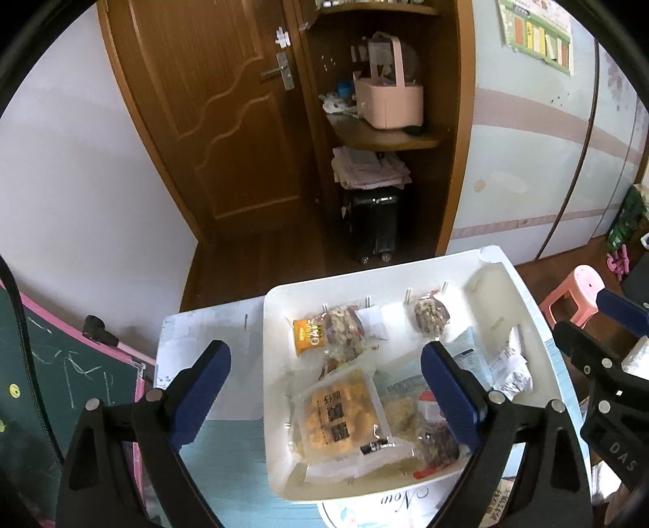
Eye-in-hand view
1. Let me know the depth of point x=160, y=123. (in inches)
34.5 inches
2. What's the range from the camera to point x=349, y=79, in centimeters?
86.1 centimeters
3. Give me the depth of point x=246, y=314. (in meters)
0.386 meters
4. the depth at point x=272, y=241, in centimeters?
145.6 centimeters
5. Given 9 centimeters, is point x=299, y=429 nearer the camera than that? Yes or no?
no
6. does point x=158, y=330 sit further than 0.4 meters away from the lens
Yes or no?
yes
